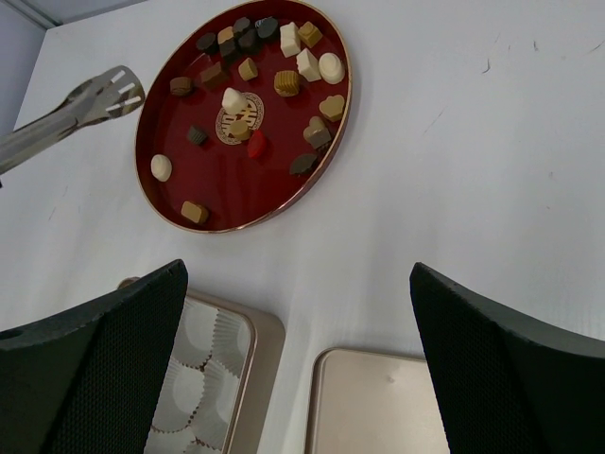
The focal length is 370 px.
Of the cream round candy seen at (161, 163) and the red plate seen at (242, 189), which is closer to the fingertips on the gripper?

The red plate.

Given the tan chocolate seen at (286, 84), is the cream round candy seen at (161, 163) left or right of it in the image?

Left.

Moving the cream round candy seen at (161, 163) horizontally to reach the gold emblem seen at (252, 113): right or left?

Right.

